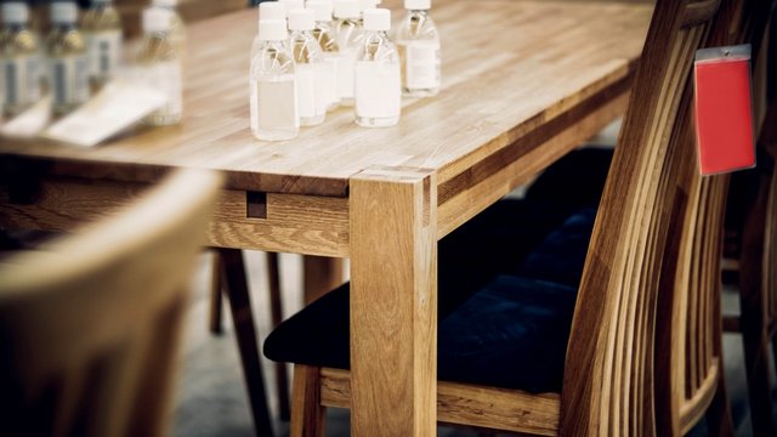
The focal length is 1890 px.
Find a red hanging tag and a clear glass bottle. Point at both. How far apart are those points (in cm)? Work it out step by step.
Red hanging tag: at (724, 109), depth ≈ 245.2 cm
Clear glass bottle: at (273, 85), depth ≈ 230.4 cm
Difference in the image plane ≈ 57.7 cm
Depth difference = 245.2 − 230.4 = 14.8 cm
Straight-line distance = √(difference in the image plane² + depth difference²) = √(57.7² + 14.8²) = 59.6 cm
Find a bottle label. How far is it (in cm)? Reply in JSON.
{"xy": [168, 86], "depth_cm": 241.0}
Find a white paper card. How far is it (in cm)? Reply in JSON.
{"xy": [107, 113], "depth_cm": 236.9}
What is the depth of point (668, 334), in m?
2.568
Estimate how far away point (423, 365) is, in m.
2.199
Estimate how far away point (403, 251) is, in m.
2.133
